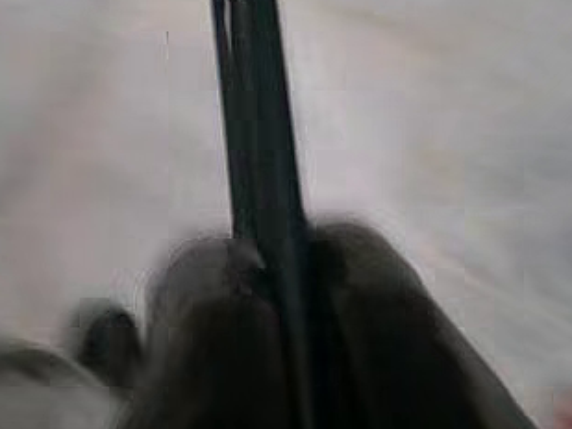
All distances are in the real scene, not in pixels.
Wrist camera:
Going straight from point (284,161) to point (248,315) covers 2.6 centimeters.
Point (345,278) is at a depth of 7.8 centimeters.
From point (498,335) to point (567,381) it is 6.2 centimeters.
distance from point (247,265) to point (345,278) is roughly 1.1 centimeters
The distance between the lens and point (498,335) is 61.3 centimeters.
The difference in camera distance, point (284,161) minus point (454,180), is -53.2 centimeters.
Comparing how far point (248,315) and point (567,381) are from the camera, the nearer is point (248,315).
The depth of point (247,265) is 8.2 centimeters.
